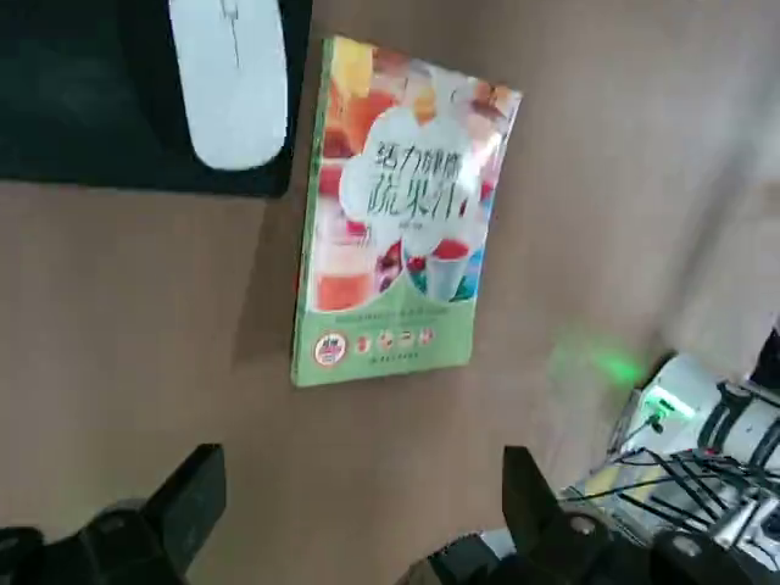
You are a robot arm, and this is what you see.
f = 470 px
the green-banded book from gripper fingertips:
9.3 inches
